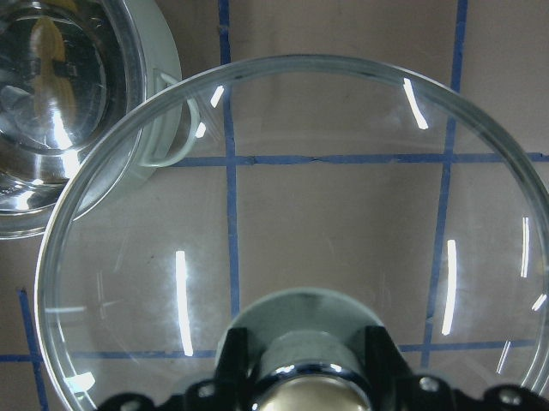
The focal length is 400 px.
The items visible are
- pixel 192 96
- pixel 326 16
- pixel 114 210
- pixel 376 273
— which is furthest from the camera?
pixel 376 273

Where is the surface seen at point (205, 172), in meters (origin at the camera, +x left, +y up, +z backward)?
(0.076, 0.037, -0.431)

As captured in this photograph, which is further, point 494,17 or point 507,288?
point 507,288

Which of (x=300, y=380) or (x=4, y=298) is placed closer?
(x=300, y=380)

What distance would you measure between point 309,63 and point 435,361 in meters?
0.461

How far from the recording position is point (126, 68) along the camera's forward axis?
287mm

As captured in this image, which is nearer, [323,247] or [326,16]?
[326,16]

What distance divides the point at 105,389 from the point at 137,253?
139 mm

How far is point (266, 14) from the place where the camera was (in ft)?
1.283

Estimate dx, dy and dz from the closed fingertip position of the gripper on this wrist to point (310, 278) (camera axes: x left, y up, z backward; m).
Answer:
(-0.028, -0.027, -0.308)

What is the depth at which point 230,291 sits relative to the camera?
0.470 meters

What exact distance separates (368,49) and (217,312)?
1.102 ft

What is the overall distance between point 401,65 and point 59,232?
0.358 metres

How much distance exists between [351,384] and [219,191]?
1.100 feet

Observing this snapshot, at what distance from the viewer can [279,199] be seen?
44.2cm

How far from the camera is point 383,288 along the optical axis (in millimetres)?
476

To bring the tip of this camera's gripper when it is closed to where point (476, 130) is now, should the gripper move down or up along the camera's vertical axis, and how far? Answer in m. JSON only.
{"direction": "up", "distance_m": 0.092}

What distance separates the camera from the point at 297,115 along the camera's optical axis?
416mm

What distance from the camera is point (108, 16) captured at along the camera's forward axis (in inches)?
10.83

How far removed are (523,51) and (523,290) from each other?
0.275m

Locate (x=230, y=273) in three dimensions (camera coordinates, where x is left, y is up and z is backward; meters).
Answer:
(0.053, -0.078, -0.464)

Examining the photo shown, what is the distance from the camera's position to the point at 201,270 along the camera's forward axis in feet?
1.510

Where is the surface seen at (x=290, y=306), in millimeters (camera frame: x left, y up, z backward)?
(-5, -36, -144)

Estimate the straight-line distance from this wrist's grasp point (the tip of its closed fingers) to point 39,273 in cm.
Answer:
12.6

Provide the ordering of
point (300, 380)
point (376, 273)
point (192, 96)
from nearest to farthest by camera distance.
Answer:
1. point (300, 380)
2. point (192, 96)
3. point (376, 273)

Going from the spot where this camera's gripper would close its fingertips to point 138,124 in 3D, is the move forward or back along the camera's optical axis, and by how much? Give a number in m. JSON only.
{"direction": "forward", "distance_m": 0.021}

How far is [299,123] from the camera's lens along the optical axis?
41.9cm
